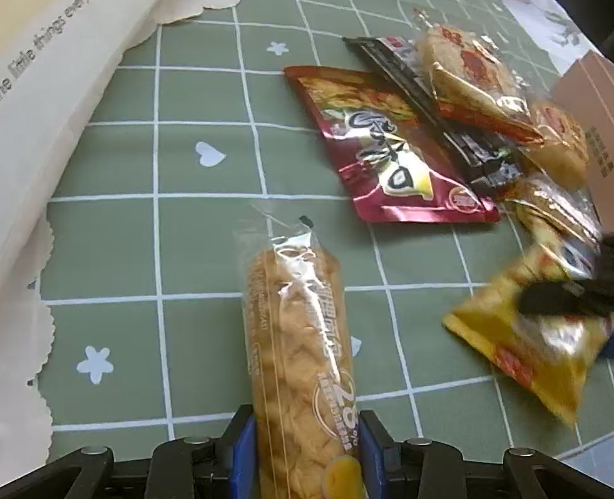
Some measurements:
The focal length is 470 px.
I'm wondering how far the surface at 300,87 is from the black packet near 428,111. I need it in inches. A rough figure will do.
Roughly 3 in in a straight line.
In this photo, does the green checked tablecloth near 188,246 lie less than 20 in from the point the shot was taken from? (yes/no)
yes
maroon packet visible? (yes/no)
yes
Need depth of the surface at 427,303 from the camera. I need it in inches. A rough figure will do.
Somewhere near 8 in.
Is the surface at 66,144 or is the surface at 567,486 the farther one from the camera?
the surface at 66,144
